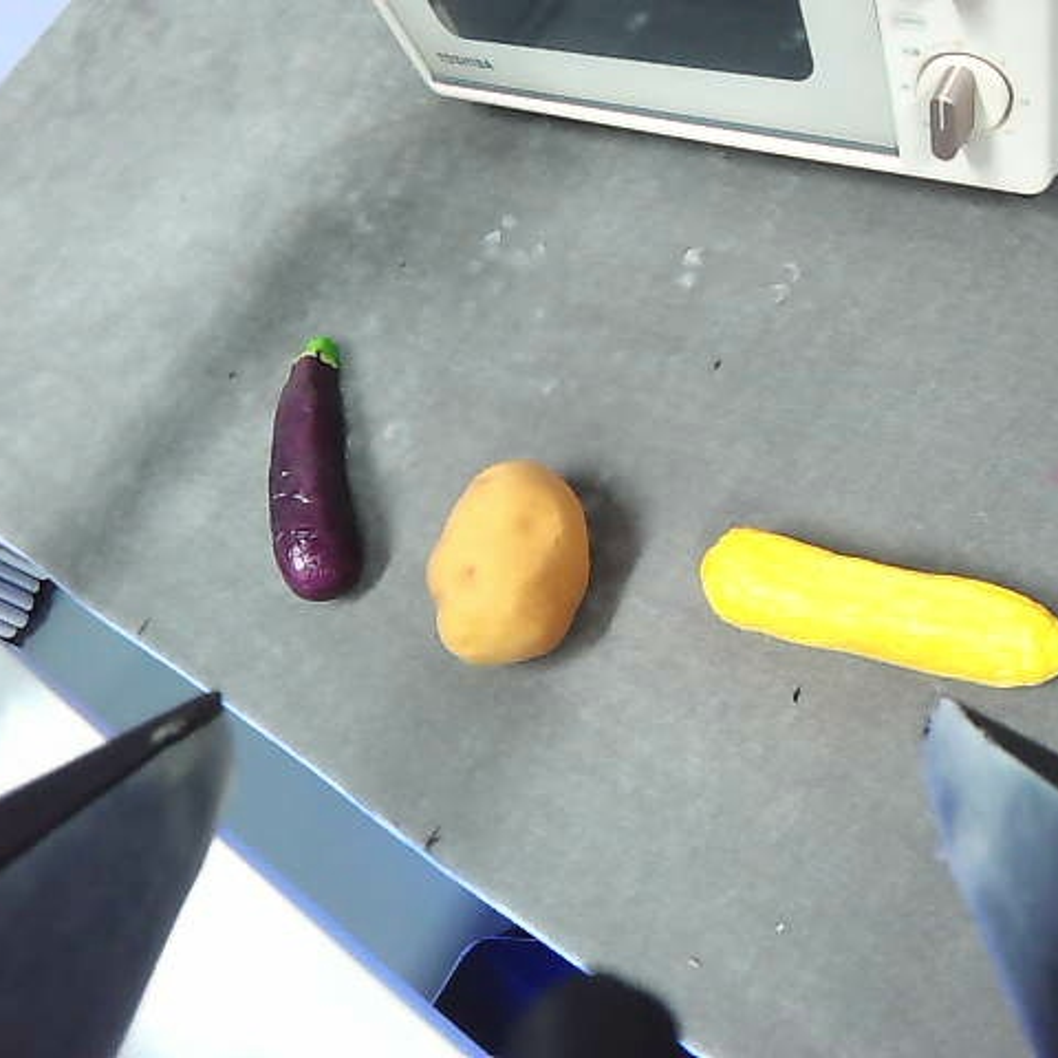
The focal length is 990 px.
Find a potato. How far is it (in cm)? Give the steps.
Location: (512, 560)
Edges: (465, 661), (558, 474)
Size in pixels = sqrt((558 - 465)^2 + (661 - 474)^2) = 209 px
Actual size: about 8.8 cm
Depth = focal length * actual size / size in pixels = 990 * 8.8 / 209 = 41.7 cm
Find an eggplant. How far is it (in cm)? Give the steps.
Location: (309, 479)
Edges: (269, 475), (346, 466)
Size in pixels = sqrt((346 - 269)^2 + (475 - 466)^2) = 78 px
Actual size: about 3.8 cm
Depth = focal length * actual size / size in pixels = 990 * 3.8 / 78 = 48.2 cm
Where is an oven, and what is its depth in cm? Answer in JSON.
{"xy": [785, 67], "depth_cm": 42.2}
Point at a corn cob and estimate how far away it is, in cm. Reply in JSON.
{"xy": [887, 607], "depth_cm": 35.1}
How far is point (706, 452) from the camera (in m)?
0.45
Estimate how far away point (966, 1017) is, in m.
0.32
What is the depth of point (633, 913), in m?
0.37
